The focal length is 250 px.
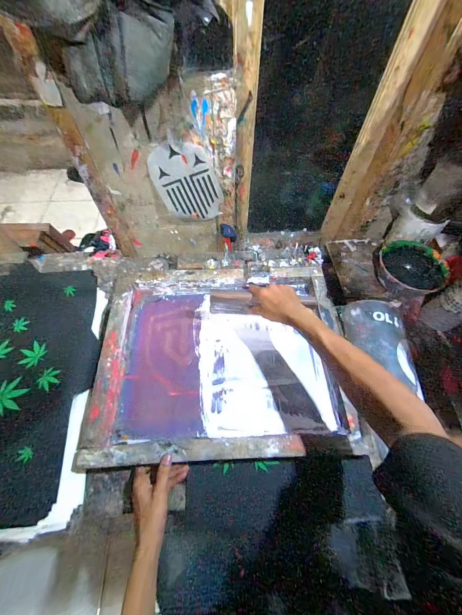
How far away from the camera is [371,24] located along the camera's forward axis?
24.18 inches

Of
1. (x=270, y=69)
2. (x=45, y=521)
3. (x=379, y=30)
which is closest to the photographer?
(x=45, y=521)

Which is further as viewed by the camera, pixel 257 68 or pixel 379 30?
pixel 379 30

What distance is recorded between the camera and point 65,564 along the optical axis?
0.448m

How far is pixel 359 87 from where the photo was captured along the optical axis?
696 millimetres

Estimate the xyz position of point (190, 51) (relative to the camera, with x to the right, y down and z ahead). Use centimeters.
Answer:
(-7.4, -46.3, 46.1)

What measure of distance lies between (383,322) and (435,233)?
12.78 inches

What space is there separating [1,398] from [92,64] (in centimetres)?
63.4

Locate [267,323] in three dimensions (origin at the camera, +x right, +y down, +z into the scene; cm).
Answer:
(9.7, 4.2, 67.3)

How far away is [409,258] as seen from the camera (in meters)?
0.741

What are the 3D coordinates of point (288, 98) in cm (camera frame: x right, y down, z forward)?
(17.2, -63.1, 76.9)

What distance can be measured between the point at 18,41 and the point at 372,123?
0.754 meters

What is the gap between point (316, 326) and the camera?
0.469 metres

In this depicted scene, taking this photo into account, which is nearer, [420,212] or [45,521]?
[45,521]

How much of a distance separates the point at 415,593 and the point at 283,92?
1.139 m

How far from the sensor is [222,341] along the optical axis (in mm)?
653

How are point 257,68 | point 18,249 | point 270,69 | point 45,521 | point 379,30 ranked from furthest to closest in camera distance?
point 18,249 > point 270,69 > point 379,30 > point 257,68 > point 45,521

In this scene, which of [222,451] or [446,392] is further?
[446,392]

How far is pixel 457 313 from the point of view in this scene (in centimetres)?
59.8

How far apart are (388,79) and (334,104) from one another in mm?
189

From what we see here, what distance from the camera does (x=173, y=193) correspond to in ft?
2.249

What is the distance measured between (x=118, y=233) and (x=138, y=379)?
18.39 inches

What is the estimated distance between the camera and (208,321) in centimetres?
68.3
